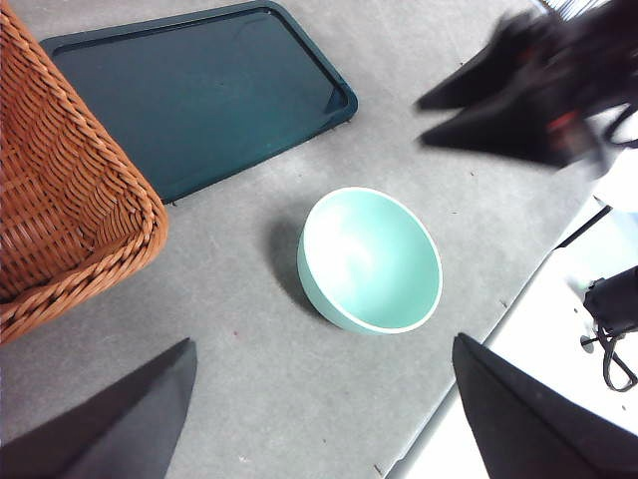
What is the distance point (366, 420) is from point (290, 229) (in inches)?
6.45

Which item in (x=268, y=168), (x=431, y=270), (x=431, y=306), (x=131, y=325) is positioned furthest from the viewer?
(x=268, y=168)

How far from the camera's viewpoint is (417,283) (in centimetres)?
37.1

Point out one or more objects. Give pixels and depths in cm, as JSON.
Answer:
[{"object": "grey table", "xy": [248, 398], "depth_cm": 31.0}]

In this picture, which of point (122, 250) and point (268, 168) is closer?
point (122, 250)

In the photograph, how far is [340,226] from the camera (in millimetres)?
405

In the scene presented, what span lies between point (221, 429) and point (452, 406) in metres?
0.19

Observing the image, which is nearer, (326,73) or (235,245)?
(235,245)

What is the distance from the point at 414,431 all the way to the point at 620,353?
29.9 cm

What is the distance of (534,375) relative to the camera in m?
0.43

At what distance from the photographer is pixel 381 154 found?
0.48 meters

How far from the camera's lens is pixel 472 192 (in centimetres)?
52.2

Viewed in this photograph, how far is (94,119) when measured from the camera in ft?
0.93

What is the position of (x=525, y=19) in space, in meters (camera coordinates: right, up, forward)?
(0.122, 0.135, 0.279)

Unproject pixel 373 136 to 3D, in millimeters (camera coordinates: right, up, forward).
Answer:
(50, 112, 488)

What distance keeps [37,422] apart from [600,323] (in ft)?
1.72

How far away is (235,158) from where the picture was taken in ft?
1.28

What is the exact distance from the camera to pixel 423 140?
290 mm
